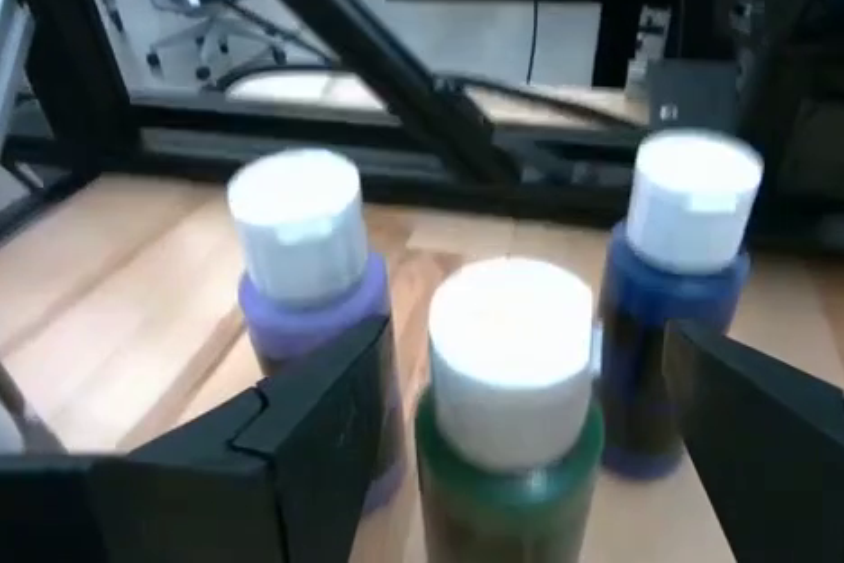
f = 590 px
Which image half, left or right, should the arm drop a lid in so it is on the other side from the blue bottle @ column 678, row 300?
[A] right [B] left
[B] left
Sliding the purple bottle @ column 305, row 282 away from the blue bottle @ column 678, row 300? Push it right or left, as the camera sees it?
[A] left [B] right
[A] left
Cutting a taut straight cable from the camera to each object, which object, the green-bodied bottle @ column 511, row 387 or the blue bottle @ column 678, row 300, gets the longer cable?
[A] the green-bodied bottle [B] the blue bottle
[B] the blue bottle
Splitting the image with a vertical line between the purple bottle @ column 305, row 282 and the green-bodied bottle @ column 511, row 387, is the purple bottle @ column 305, row 282 in the right or left part?
[A] right [B] left
[B] left
